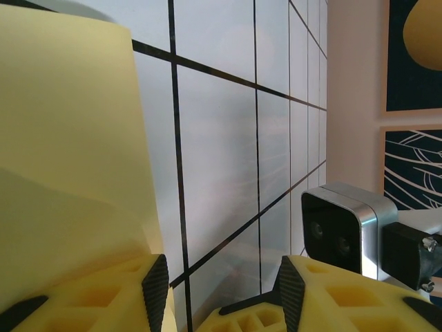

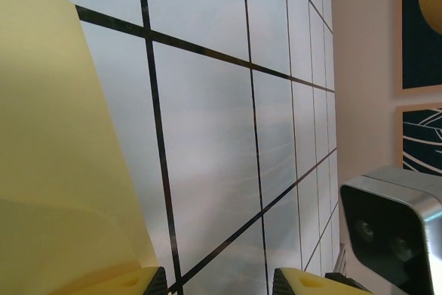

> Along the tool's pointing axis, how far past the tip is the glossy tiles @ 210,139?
0.07 metres
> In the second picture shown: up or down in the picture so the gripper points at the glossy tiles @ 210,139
up
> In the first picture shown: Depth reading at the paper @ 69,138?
0.08 metres
